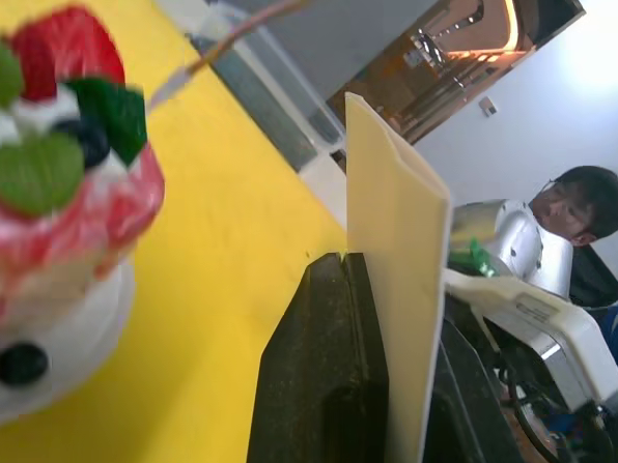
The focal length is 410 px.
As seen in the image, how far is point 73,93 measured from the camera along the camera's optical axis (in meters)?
0.11

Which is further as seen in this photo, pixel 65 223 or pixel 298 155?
pixel 298 155

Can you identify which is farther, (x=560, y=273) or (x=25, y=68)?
(x=560, y=273)

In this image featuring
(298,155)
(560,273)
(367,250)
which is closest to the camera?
(367,250)

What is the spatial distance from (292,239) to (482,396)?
284 millimetres

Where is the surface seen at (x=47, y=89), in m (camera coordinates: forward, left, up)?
(0.105, 0.066, 0.036)

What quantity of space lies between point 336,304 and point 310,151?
440mm

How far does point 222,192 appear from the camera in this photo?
11.85 inches

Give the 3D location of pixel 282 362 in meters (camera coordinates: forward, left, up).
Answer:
(0.062, 0.004, -0.020)

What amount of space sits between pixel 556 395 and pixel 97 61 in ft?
0.75

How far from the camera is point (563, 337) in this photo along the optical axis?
179 mm

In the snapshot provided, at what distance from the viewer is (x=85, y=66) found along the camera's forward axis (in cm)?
11.8

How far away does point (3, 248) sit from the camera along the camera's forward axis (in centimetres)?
8.9

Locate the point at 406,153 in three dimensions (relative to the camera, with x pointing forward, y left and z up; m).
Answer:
(0.061, -0.015, 0.012)

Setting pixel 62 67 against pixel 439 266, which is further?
pixel 62 67

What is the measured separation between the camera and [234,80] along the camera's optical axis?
0.52 meters

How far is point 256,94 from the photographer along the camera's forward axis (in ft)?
1.69

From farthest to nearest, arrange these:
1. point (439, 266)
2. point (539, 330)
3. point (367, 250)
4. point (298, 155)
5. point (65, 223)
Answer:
1. point (298, 155)
2. point (539, 330)
3. point (65, 223)
4. point (367, 250)
5. point (439, 266)

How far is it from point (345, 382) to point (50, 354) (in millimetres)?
113

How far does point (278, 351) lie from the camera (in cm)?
6.3

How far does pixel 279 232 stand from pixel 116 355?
0.602 feet

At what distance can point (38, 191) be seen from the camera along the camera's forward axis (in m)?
0.09

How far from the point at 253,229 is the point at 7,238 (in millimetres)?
215
